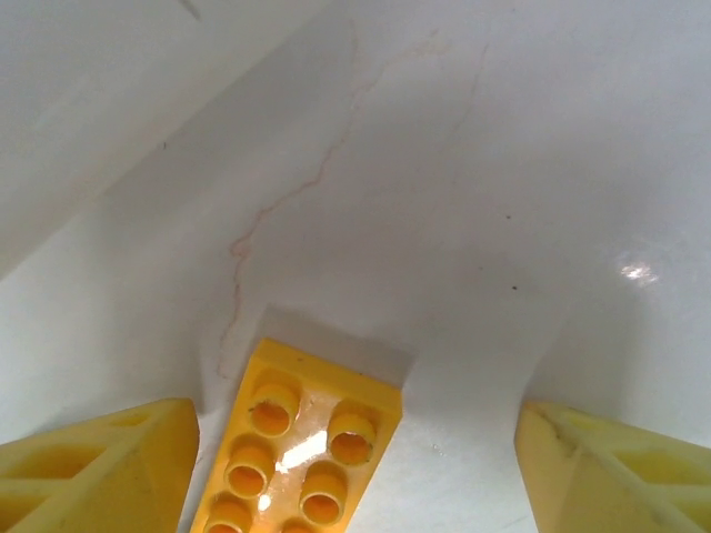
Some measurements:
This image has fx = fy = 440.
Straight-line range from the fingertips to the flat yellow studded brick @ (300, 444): 14 millimetres.
